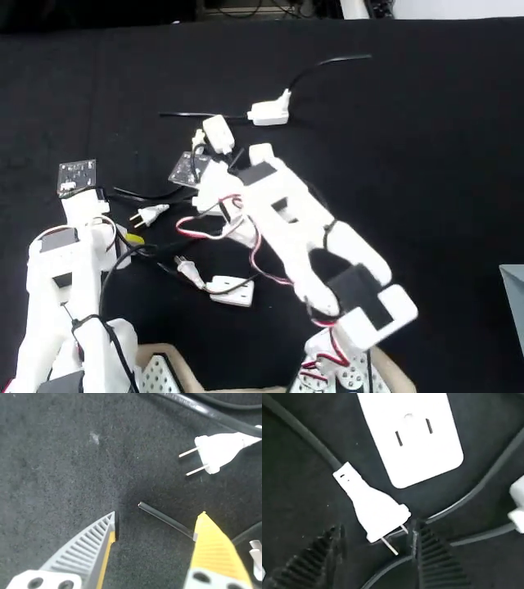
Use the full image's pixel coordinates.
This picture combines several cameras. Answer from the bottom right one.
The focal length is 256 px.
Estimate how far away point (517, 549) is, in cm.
15.1
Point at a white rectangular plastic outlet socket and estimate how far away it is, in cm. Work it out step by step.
Position in the image: (408, 422)
Edges: (369, 429), (449, 404)
Size in the image = sqrt((449 - 369)**2 + (429 - 404)**2) = 84 px
Physical size ~ 3.3 cm
Depth = focal length * physical size / size in the image = 256 * 3.3 / 84 = 10.1 cm
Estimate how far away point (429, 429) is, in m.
0.103
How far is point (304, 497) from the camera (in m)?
0.134
